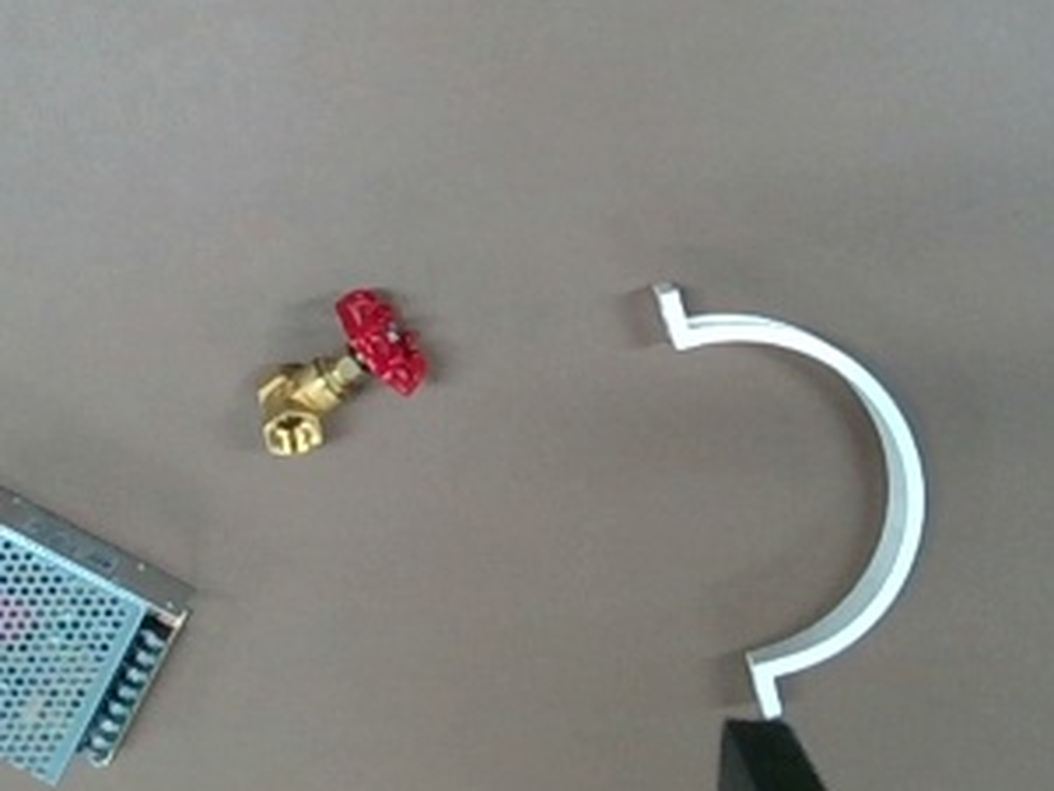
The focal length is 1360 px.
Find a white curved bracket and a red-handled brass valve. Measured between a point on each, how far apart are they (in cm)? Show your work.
White curved bracket: at (863, 607), depth ≈ 59.4 cm
Red-handled brass valve: at (302, 390), depth ≈ 58.7 cm
Offset in the image plane ≈ 26.3 cm
Depth offset = 59.4 - 58.7 = 0.7 cm
Straight-line distance = √(offset in the image plane² + depth offset²) = √(26.3² + 0.7²) = 26.3 cm
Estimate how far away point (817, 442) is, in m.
0.61
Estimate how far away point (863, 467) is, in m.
0.61
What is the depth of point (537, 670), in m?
0.63
